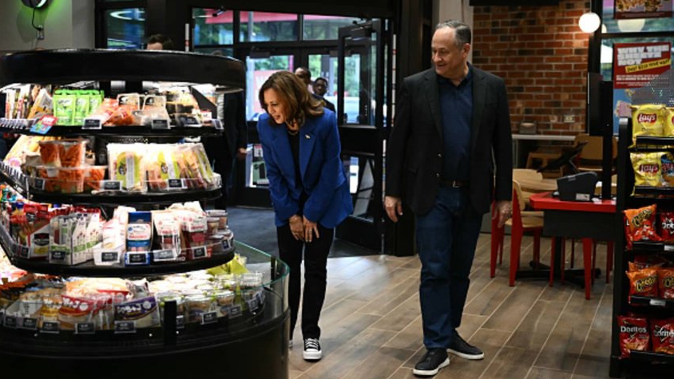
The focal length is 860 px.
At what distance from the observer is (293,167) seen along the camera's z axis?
4320mm

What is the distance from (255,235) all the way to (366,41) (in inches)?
88.9

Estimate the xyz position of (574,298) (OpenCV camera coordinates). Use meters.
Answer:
(1.68, 0.78, 6.11)

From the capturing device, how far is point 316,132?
4.28 metres

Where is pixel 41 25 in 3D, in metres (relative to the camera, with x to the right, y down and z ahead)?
(-2.60, -1.45, 7.56)

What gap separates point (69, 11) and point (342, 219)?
13.7 ft

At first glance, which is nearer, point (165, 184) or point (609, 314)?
point (165, 184)

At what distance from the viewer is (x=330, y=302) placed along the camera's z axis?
5.82 meters

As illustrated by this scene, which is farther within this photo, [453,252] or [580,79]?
[580,79]

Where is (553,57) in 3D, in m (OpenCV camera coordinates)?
(2.46, -1.50, 9.81)

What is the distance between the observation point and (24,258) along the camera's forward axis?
2942mm

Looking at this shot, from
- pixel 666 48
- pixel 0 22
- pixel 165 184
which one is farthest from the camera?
pixel 666 48

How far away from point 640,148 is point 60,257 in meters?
2.74

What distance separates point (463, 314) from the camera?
5.56 m

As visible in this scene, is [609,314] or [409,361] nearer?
[409,361]

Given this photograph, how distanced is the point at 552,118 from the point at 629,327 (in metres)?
5.95

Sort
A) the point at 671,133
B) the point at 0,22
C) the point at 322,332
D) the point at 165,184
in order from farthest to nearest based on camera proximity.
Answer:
the point at 0,22
the point at 322,332
the point at 671,133
the point at 165,184

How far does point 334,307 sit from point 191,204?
8.71 ft

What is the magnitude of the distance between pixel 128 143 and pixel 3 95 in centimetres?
338

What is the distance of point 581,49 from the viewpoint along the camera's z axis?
9.71 m

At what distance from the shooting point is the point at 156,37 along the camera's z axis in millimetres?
5631

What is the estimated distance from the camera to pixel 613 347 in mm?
4283

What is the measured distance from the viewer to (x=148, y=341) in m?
2.86
